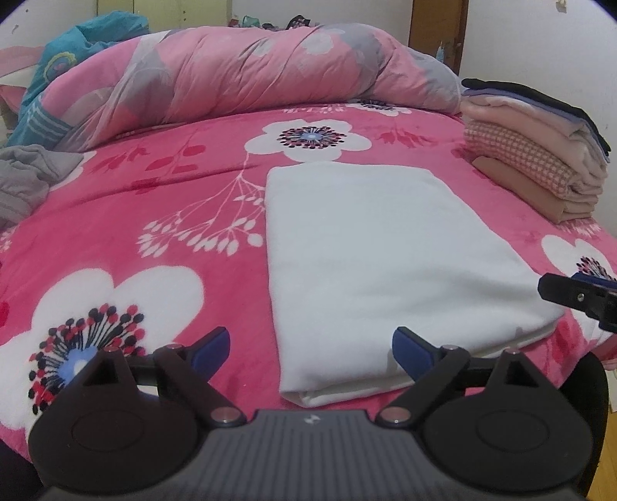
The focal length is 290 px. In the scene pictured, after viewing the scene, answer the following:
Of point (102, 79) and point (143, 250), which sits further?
point (102, 79)

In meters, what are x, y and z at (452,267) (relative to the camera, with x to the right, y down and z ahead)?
(0.112, 0.004, 0.207)

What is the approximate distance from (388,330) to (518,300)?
125 millimetres

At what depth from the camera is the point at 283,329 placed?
0.179 metres

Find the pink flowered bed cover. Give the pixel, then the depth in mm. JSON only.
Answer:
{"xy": [154, 200], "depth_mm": 352}

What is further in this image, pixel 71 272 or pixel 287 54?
pixel 287 54

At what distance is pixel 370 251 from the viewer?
22.6cm

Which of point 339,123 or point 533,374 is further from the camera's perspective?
point 339,123

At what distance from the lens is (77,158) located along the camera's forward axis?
47.8 centimetres

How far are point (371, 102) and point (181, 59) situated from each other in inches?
23.40

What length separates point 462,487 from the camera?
3.5 cm

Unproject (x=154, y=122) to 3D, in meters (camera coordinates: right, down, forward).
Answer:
(-0.400, -0.358, 0.590)

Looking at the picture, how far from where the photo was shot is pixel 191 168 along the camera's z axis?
432 mm

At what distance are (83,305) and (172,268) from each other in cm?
10.1

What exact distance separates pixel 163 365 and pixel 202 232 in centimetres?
23.5

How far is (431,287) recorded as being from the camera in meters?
0.198

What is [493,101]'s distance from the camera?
39.3 cm

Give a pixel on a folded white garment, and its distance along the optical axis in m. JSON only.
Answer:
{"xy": [386, 262], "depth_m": 0.216}

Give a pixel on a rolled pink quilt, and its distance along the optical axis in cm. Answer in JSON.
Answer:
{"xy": [251, 77], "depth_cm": 59.3}

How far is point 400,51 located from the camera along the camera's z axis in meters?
0.747
